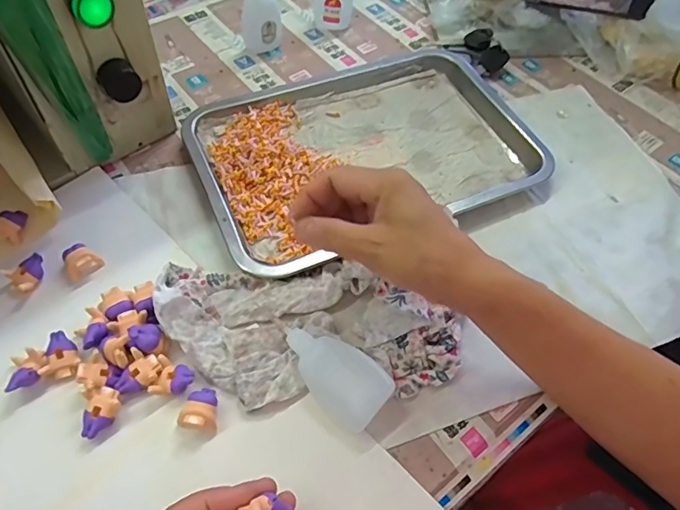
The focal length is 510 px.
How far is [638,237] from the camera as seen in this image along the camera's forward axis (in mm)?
445

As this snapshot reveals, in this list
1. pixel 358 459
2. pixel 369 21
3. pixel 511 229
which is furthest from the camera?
pixel 369 21

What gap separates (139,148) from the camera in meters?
0.484

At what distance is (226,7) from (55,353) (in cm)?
45.8

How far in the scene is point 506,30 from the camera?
593mm

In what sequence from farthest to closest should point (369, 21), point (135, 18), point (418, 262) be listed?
point (369, 21) → point (135, 18) → point (418, 262)

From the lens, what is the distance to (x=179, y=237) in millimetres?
430

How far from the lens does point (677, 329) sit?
0.404 metres

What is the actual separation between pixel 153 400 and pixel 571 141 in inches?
17.97

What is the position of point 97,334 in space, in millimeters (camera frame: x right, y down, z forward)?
(-170, 56, 356)

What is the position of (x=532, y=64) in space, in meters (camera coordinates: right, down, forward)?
(0.223, -0.221, 0.587)

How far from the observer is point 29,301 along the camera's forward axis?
1.260 ft

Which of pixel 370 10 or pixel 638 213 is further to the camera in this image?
pixel 370 10

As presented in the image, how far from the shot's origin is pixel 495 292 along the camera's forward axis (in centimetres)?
30.0

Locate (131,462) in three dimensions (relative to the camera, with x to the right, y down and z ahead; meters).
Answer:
(-0.136, 0.135, 0.329)

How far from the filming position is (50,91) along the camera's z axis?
381 millimetres

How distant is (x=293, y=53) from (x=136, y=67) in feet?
0.693

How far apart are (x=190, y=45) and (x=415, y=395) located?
1.503 feet

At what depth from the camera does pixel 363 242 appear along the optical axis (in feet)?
1.009

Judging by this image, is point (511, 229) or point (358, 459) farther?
point (511, 229)

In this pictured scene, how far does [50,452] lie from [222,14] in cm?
50.5

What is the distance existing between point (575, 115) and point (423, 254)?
343 millimetres

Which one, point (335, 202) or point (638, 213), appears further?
point (638, 213)
